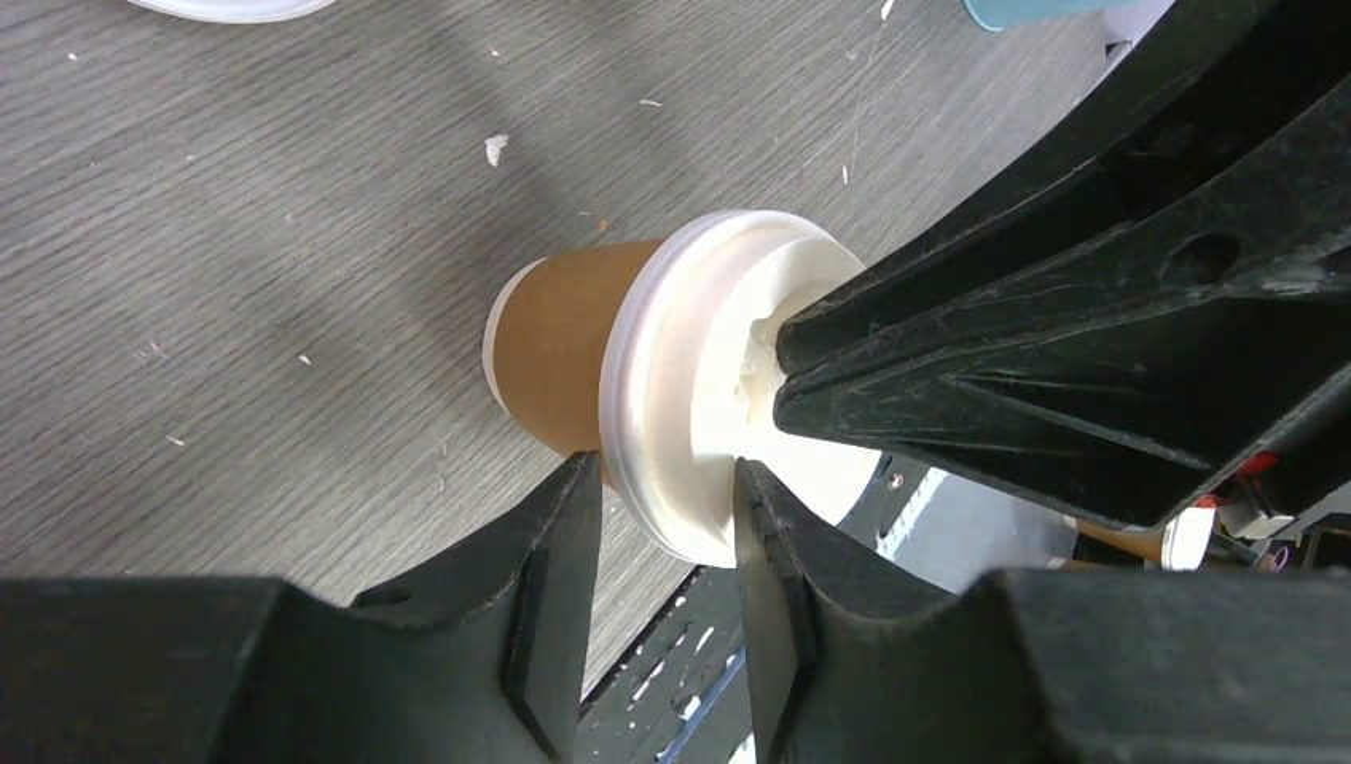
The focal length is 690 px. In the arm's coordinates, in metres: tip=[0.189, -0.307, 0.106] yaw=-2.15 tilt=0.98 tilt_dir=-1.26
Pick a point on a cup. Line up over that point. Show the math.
Cup: at (631, 365)
Where the gripper would land: (663, 468)
Gap right in the image ≈ -0.008 m
Gap up in the image ≈ 0.023 m
Image right, in the arm's axes = (cos(yaw), sin(yaw)) = (cos(-2.15), sin(-2.15)) = (-0.547, -0.837)
Image up, in the arm's axes = (-sin(yaw), cos(yaw)) = (0.837, -0.547)
Move = gap right * image right + gap up * image up = -0.008 * (-0.547, -0.837) + 0.023 * (0.837, -0.547) = (0.024, -0.006) m
New position = tip + move = (0.189, -0.307) + (0.024, -0.006) = (0.213, -0.313) m
Length of the move = sqrt(0.024^2 + (-0.006)^2) = 0.025 m
Lined up already (within 0.02 m)? 0.025 >= 0.02, so no
